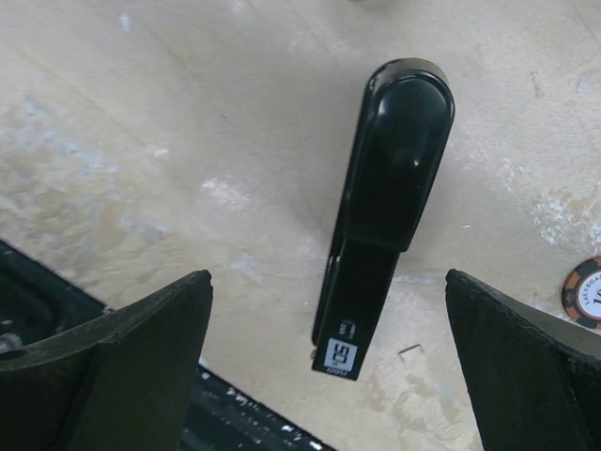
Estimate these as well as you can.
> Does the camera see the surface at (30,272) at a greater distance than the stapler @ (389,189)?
Yes
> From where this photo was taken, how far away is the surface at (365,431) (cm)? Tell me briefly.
The surface at (365,431) sits 24.0 centimetres from the camera.
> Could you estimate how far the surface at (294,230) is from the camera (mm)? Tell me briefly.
Seen from the camera, the surface at (294,230) lies at a depth of 216 millimetres.
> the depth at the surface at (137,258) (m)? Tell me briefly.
In this image, the depth of the surface at (137,258) is roughly 0.235 metres.
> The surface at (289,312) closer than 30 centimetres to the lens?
Yes
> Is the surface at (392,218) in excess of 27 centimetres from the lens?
No
